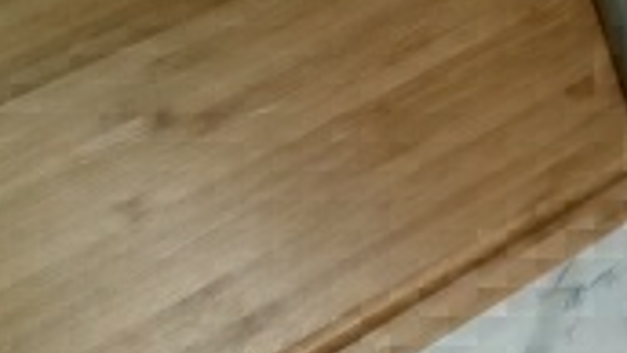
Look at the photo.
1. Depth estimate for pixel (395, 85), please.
39.0 centimeters
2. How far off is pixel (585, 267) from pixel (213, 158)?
14.6 centimeters
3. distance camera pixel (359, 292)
38.7 centimeters
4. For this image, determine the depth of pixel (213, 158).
38.1 centimeters
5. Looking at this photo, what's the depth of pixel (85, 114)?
37.5 centimeters
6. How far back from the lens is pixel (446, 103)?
39.3 centimeters
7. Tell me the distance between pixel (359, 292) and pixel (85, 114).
10.7 centimeters
